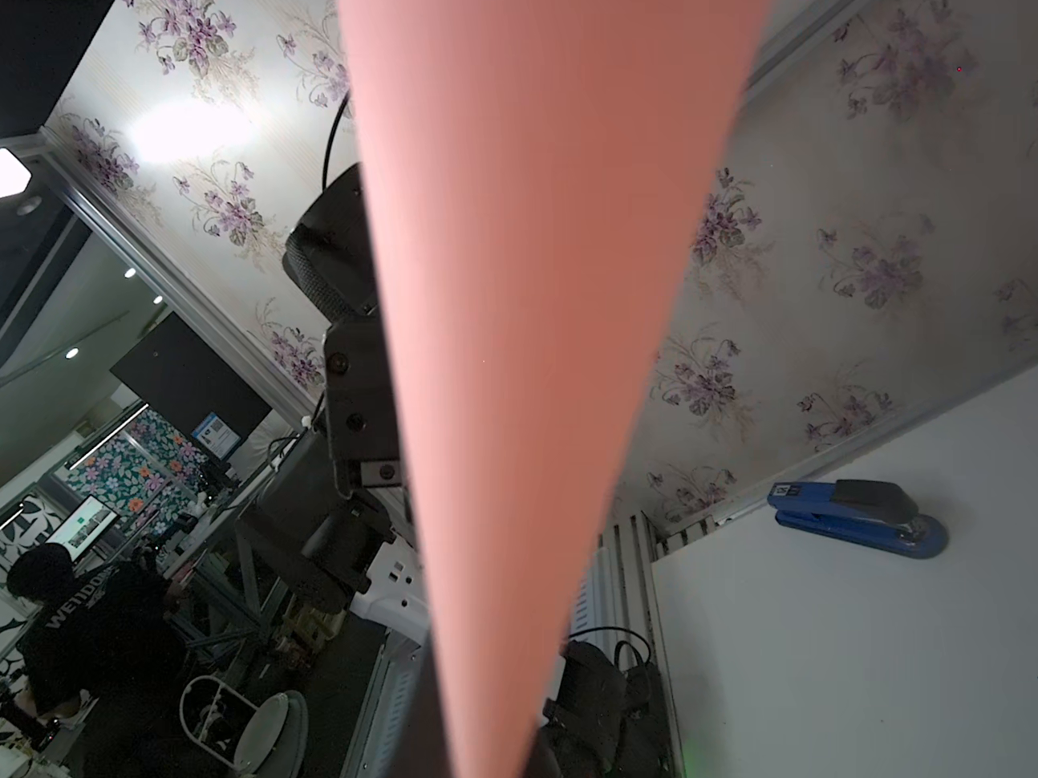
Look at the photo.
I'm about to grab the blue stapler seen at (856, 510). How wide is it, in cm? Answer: 6.4 cm.
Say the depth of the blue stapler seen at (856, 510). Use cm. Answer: 51.7 cm.
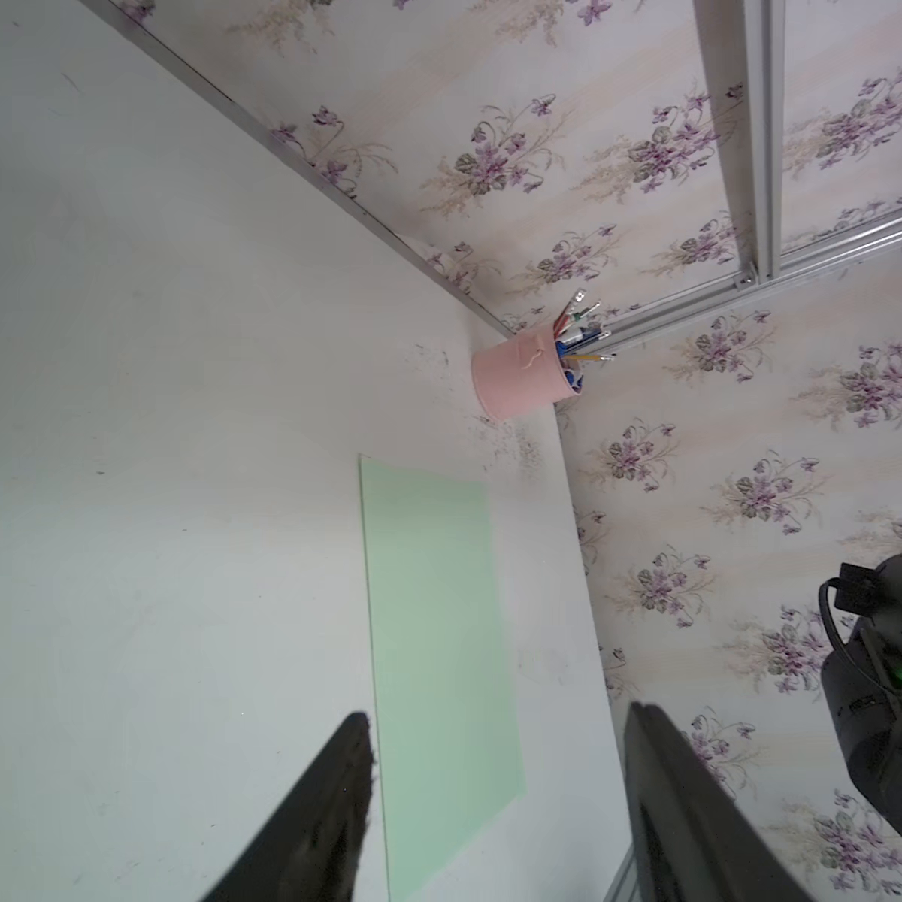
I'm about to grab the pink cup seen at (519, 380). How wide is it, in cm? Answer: 11.2 cm.
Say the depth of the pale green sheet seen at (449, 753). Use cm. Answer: 42.5 cm.
